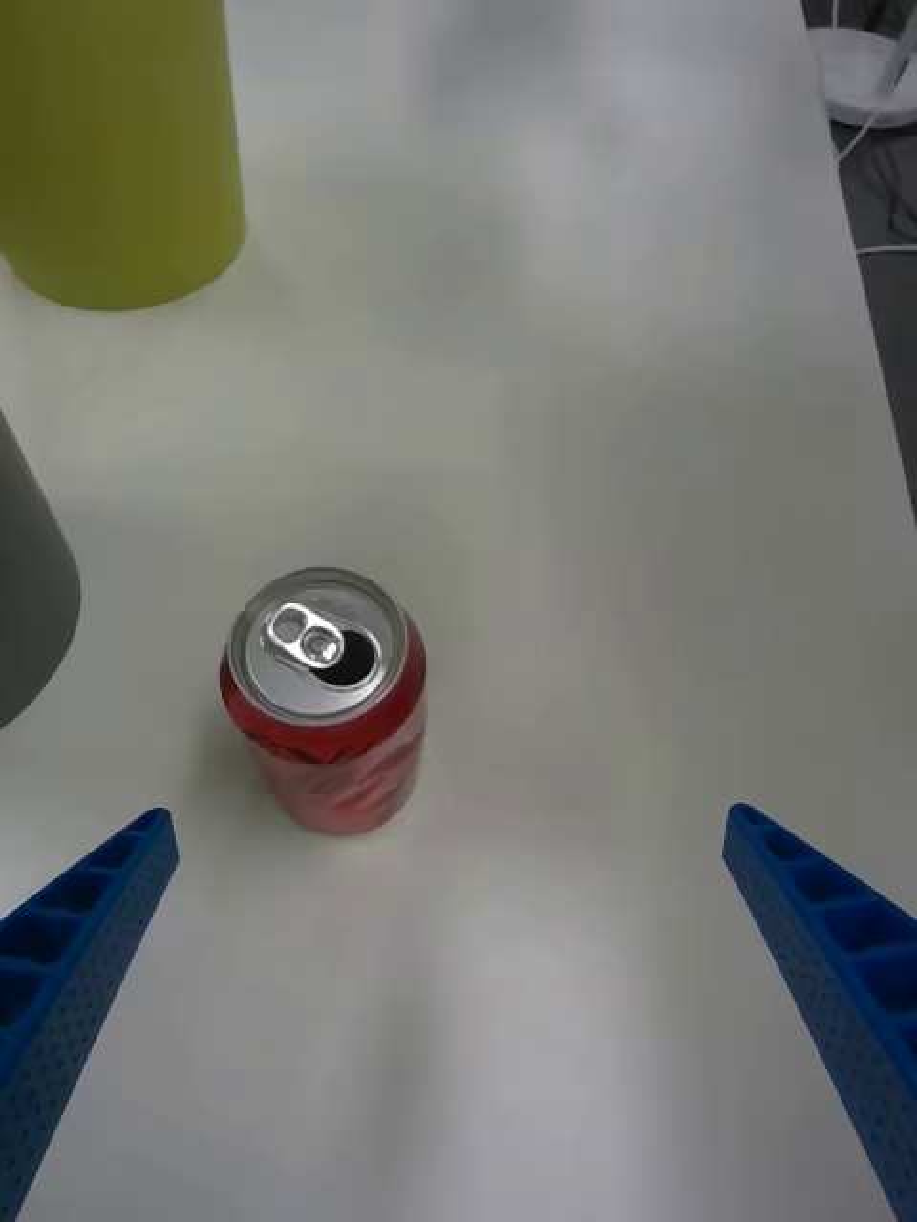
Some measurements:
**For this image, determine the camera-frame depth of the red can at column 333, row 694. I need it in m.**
0.228

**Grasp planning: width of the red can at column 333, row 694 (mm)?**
63

